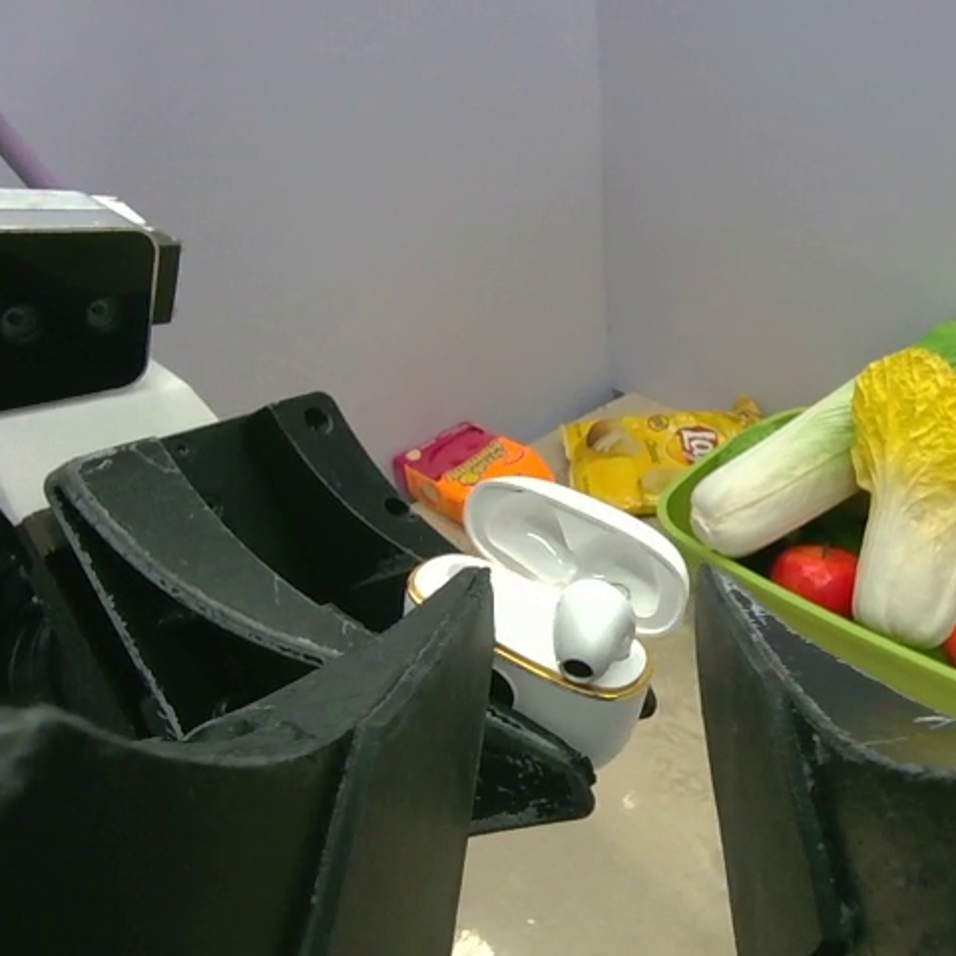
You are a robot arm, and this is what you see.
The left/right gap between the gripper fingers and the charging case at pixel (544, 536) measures 0.010 meters to the left.
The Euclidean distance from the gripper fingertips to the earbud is 0.009 meters.
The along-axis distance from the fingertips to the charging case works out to 0.017 meters.
